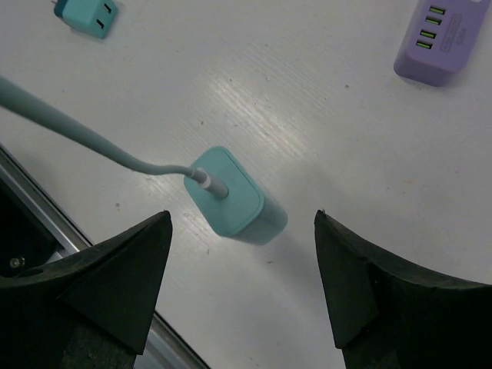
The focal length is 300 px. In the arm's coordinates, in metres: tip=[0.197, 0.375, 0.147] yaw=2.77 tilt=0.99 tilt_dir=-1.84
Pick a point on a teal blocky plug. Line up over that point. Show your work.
Teal blocky plug: at (91, 17)
Going straight down, the gripper lands at: (270, 217)
Error right in the picture: about -0.174 m
Error up in the picture: about 0.199 m
Picture right, in the arm's axes = (cos(yaw), sin(yaw)) = (cos(2.77), sin(2.77)) = (-0.932, 0.363)
Picture up, in the arm's axes = (-sin(yaw), cos(yaw)) = (-0.363, -0.932)
Move = error right * picture right + error up * picture up = -0.174 * (-0.932, 0.363) + 0.199 * (-0.363, -0.932) = (0.090, -0.249) m
Goal = tip + move = (0.197, 0.375) + (0.090, -0.249) = (0.287, 0.126) m
Length of the move = sqrt(0.090^2 + (-0.249)^2) = 0.265 m
Lined up before the move (within 0.02 m)? 0.265 >= 0.02, so no
